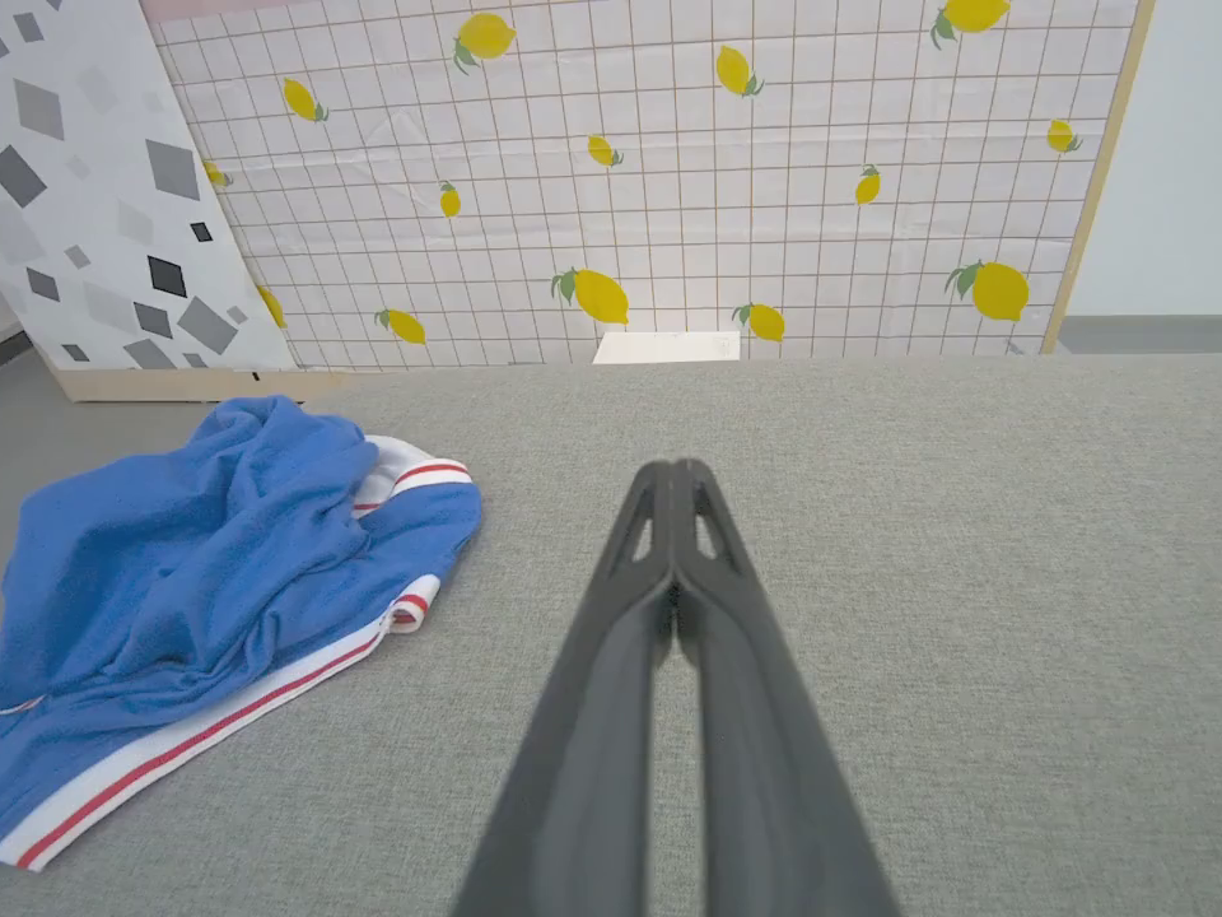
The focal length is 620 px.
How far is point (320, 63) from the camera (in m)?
0.803
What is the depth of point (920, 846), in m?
0.191
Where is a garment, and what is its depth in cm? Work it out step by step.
Position in the image: (222, 564)
Endpoints: (71, 479), (232, 732)
Span in pixels = sqrt((232 - 71)**2 + (732 - 479)**2) = 300 px
Physical span ~ 12.7 cm
Depth = focal length * physical span / span in pixels = 620 * 12.7 / 300 = 26.2 cm
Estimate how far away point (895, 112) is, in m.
0.771
